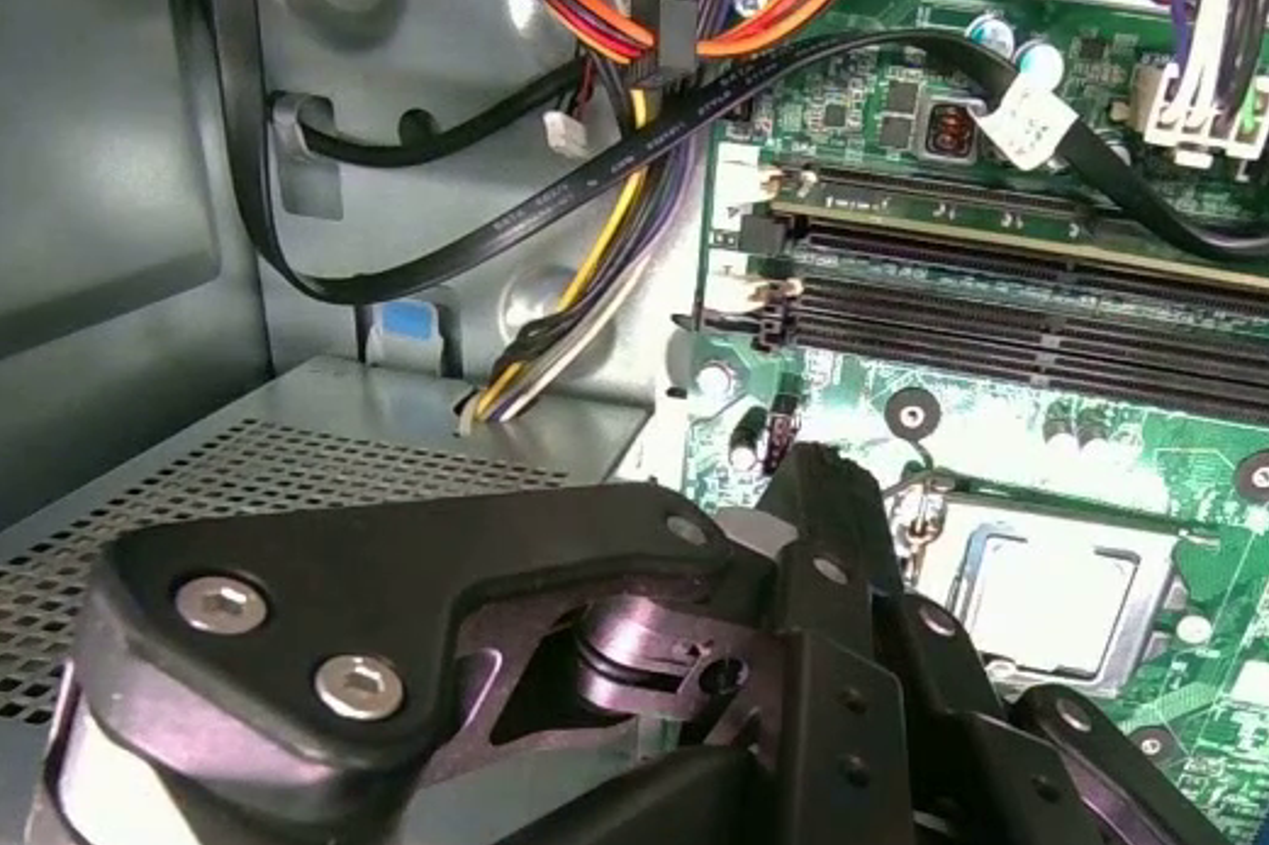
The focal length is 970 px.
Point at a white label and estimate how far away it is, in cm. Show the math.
Location: (1031, 122)
Edge pixels: (1005, 98), (1056, 150)
Size in pixels = √((1056 − 1005)² + (150 − 98)²) = 73 px
Physical size ≈ 1.3 cm
Distance from the camera = focal length × physical size ÷ size in pixels = 970 × 1.3 ÷ 73 = 17.3 cm
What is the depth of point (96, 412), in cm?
19.2
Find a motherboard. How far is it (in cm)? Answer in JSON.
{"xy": [1209, 495], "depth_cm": 20.7}
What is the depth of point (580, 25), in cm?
14.6
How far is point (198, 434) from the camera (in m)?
0.19
